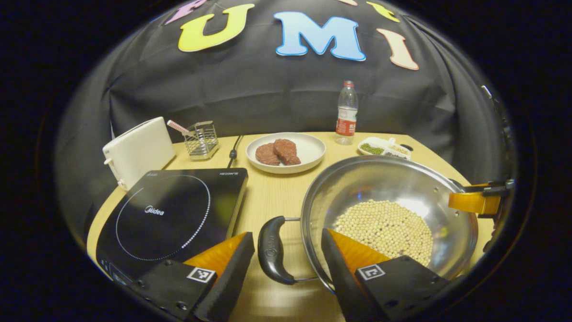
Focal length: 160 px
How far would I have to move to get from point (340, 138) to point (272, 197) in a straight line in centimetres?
About 31 cm apart.
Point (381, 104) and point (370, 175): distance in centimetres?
~45 cm
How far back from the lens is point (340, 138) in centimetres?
That's 46 cm.
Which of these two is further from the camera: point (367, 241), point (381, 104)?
Point (381, 104), it's more distant.
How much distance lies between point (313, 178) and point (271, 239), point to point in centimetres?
They're about 22 cm apart.
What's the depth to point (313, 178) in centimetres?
Looks like 32 cm.
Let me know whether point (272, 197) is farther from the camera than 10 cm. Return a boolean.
True
